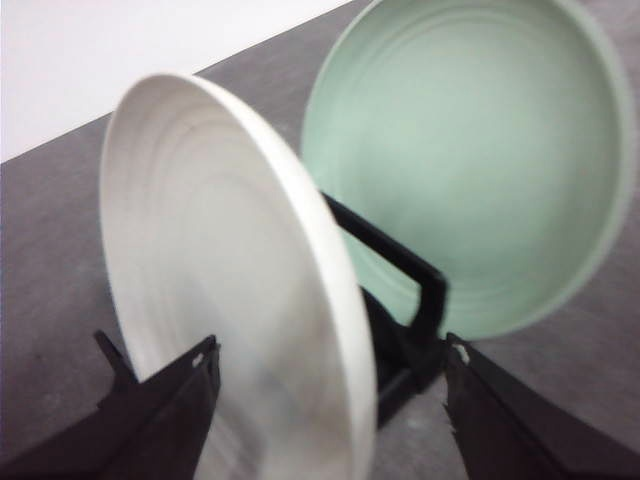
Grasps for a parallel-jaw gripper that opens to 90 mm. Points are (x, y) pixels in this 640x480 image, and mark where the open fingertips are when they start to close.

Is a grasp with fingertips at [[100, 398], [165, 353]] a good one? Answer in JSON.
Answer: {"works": true}

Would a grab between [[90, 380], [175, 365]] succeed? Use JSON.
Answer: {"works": true}

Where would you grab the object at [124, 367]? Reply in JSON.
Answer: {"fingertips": [[108, 393], [158, 360]]}

